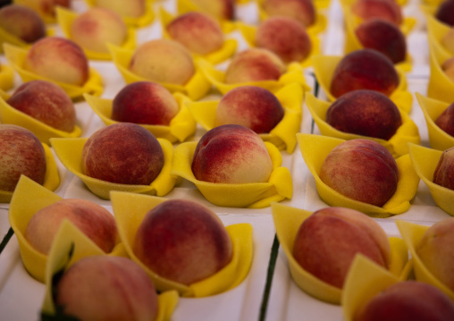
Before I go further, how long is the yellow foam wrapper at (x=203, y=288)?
I'd put the yellow foam wrapper at (x=203, y=288) at 112 mm.
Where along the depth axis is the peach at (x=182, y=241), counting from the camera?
Roughly 589 mm.
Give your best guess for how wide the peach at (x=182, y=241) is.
About 72 mm.
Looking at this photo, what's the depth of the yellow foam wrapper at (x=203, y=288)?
Somewhere near 594 mm.
